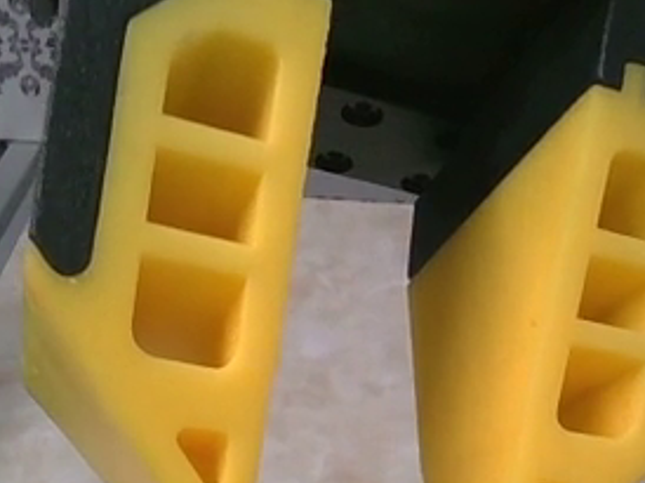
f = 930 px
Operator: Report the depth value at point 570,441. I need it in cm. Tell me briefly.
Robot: Close to 10.3 centimeters.
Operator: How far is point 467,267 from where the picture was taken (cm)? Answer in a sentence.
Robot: That's 13.2 centimeters.
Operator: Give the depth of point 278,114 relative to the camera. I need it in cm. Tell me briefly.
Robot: Somewhere near 9.8 centimeters.
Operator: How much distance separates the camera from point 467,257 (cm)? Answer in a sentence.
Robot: It's roughly 13.3 centimeters from the lens.
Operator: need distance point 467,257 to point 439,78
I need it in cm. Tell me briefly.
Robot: roughly 2.9 centimeters
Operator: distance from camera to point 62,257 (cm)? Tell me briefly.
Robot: 9.0 centimeters, roughly.
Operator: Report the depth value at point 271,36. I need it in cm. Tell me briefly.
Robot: 9.9 centimeters.
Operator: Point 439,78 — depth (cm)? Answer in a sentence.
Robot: I'd say 14.4 centimeters.
